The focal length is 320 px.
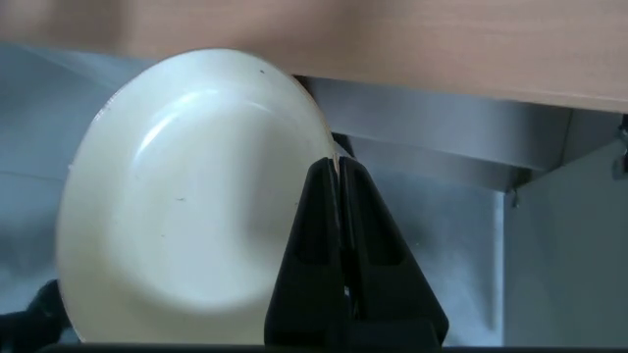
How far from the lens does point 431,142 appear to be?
0.58 metres

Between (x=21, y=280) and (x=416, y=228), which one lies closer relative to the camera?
(x=21, y=280)

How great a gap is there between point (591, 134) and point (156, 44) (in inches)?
21.66

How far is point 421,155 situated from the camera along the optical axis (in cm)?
82.7

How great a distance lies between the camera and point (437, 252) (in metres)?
0.89

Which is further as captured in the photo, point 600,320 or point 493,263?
point 493,263

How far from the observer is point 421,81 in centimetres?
23.7

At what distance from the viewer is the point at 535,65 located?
0.21 m

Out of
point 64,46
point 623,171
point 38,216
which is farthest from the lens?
point 38,216

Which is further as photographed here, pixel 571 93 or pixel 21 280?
pixel 21 280

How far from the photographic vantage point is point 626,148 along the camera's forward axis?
0.30 m

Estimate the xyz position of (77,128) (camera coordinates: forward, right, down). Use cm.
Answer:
(59.1, -44.2, -8.9)

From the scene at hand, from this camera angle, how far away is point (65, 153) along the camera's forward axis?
1.920 feet

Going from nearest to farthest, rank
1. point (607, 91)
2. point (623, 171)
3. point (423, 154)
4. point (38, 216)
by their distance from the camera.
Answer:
point (607, 91) → point (623, 171) → point (38, 216) → point (423, 154)

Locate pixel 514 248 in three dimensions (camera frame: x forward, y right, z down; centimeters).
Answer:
(66.1, 41.8, 15.0)

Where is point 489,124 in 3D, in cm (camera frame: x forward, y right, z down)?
(54.4, 30.0, -9.0)

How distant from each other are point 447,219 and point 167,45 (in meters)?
0.81

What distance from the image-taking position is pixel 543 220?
0.51 m

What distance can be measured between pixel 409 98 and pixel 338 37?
1.209ft

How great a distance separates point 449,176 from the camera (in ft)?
2.60

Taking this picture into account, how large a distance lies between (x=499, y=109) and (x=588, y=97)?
1.242 ft

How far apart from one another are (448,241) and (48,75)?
3.143 feet

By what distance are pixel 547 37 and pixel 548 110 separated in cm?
37.3
